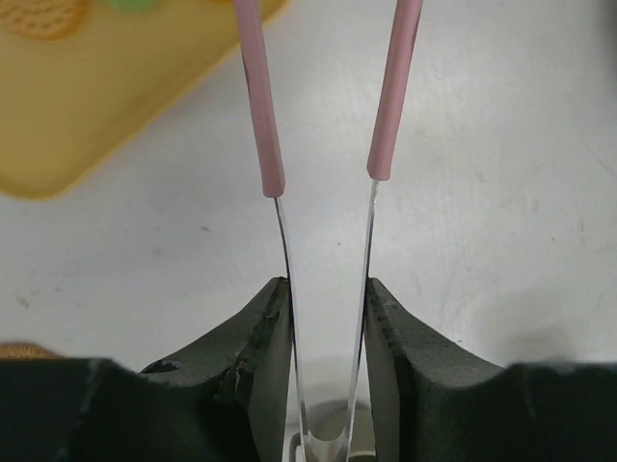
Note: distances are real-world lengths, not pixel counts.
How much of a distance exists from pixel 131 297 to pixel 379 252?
0.572 ft

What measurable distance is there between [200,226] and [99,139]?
7.7 cm

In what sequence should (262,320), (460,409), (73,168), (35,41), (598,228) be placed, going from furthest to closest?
1. (598,228)
2. (73,168)
3. (35,41)
4. (262,320)
5. (460,409)

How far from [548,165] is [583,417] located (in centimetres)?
29.1

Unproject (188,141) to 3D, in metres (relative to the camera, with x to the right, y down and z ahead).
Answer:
(-0.072, -0.055, 0.258)

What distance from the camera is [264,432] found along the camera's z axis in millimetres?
81

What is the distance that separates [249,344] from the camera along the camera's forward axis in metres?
0.09

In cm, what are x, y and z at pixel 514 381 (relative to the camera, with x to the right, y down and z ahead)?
(1.6, 1.2, 3.2)

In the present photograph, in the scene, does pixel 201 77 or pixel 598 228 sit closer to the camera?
pixel 201 77

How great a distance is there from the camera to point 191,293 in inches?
11.65

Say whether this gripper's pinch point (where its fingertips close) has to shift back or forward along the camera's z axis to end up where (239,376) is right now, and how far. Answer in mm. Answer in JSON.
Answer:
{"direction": "back", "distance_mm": 84}

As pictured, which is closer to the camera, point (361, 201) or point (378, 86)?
point (378, 86)

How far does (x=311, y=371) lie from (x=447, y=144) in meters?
0.20

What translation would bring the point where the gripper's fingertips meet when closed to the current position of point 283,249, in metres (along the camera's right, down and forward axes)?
(-0.024, -0.007, 0.139)

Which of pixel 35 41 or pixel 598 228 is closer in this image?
pixel 35 41

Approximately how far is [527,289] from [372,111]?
0.18 metres

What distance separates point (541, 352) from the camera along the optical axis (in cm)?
33.4

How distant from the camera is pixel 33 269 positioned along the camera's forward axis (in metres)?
0.28

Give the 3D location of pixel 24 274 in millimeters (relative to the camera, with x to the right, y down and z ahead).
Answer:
(-187, 29, 284)

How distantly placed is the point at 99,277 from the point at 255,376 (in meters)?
0.25

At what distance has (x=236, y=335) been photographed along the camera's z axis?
0.09 m

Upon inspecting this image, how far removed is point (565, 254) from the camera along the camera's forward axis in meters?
0.30

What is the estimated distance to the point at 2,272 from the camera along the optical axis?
283mm

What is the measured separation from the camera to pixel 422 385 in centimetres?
4.8

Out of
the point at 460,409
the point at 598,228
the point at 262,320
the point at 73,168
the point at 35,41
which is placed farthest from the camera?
the point at 598,228

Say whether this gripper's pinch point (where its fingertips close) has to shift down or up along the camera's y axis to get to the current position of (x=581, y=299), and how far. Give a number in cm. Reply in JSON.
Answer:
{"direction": "down", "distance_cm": 3.5}

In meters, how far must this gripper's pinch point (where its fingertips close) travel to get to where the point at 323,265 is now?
0.14
